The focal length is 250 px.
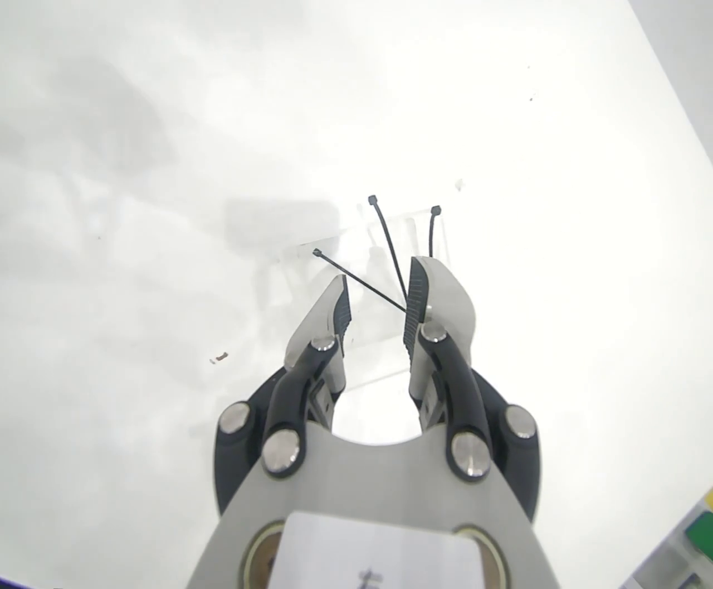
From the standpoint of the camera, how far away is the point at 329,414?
83 millimetres

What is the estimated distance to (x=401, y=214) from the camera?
177 mm

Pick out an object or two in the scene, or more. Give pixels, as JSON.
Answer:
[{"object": "clear holder", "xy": [372, 362]}]

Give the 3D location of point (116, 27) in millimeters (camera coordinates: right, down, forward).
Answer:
(-140, -133, 131)

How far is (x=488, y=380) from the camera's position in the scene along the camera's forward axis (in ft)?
0.702

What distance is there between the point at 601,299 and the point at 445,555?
26.0cm

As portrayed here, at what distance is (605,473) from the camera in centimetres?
25.8

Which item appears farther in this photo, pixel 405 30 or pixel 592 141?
pixel 592 141

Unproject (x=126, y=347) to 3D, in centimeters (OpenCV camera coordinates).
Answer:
(-15.8, 4.5, 15.6)

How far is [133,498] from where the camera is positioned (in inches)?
6.80

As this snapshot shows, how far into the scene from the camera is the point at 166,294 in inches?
6.13

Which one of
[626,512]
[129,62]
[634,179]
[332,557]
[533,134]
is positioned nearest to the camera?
[332,557]

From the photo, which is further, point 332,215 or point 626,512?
point 626,512

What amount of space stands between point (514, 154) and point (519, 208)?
40 mm

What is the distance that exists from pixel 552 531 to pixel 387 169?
393 millimetres

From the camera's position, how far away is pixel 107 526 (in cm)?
17.2

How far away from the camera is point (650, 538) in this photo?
288 millimetres

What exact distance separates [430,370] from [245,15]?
210mm
